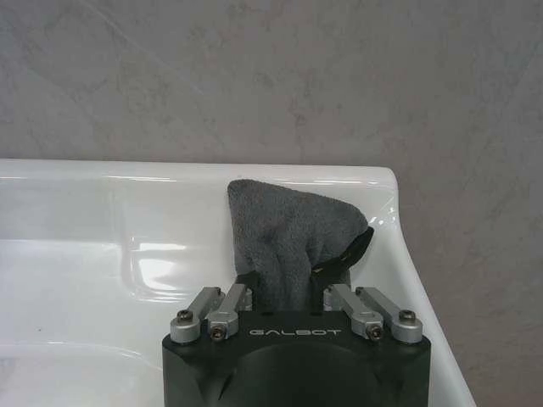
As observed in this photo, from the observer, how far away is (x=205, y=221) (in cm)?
27.4

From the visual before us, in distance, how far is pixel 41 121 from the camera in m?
0.253

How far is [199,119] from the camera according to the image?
0.849 feet

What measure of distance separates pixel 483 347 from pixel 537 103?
0.404 meters

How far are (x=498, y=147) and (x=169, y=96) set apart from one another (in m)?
0.277

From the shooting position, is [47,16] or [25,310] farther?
[25,310]

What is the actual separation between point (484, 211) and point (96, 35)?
0.368 meters

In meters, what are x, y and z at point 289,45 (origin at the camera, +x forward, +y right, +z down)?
(0.226, 0.015, -0.109)

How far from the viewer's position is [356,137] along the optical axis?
274 millimetres

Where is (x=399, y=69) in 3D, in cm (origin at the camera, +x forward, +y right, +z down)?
(24.0, 9.6, -9.8)

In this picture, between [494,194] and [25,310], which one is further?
[494,194]

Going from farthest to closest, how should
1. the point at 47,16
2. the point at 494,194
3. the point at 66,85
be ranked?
the point at 494,194, the point at 66,85, the point at 47,16

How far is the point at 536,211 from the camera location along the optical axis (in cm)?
33.2

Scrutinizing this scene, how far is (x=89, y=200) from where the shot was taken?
0.268 metres

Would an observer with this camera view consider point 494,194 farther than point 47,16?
Yes

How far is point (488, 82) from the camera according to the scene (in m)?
0.248

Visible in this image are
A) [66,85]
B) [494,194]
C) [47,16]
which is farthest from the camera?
[494,194]

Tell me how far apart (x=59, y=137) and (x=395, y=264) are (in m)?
0.277

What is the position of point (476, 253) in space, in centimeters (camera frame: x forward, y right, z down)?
(36.9, 23.5, 5.4)

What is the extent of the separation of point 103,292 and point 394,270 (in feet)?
0.730

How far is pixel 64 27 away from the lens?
0.698 feet

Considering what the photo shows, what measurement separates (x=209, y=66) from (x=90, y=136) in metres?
0.113

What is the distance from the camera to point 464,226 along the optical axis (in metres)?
0.343
